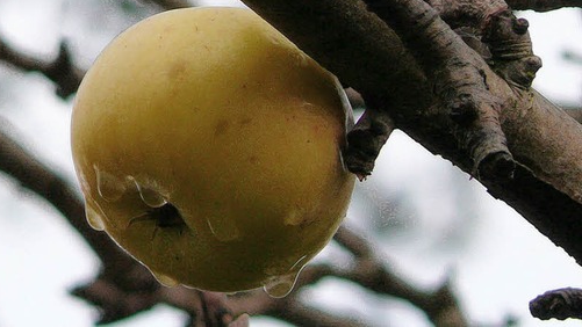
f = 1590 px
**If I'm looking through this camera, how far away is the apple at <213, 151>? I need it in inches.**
Somewhere near 15.0 inches.

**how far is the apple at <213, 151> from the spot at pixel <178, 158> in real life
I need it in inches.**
Best guess: 0.3 inches.

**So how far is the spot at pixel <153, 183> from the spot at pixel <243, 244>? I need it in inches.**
Best guess: 1.0 inches.

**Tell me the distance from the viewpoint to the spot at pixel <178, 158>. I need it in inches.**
I'd estimate 15.1 inches.

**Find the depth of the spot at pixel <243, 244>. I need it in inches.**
I'd estimate 15.3 inches.

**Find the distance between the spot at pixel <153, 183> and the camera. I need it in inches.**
The depth is 15.3 inches.

